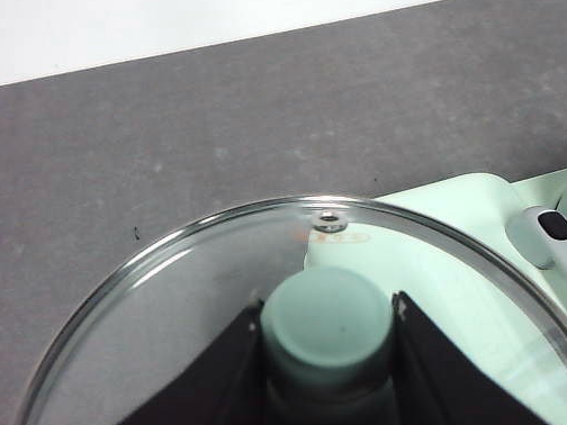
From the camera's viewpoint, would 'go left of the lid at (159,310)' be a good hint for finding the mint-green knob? no
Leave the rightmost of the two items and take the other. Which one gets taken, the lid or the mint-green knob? the lid
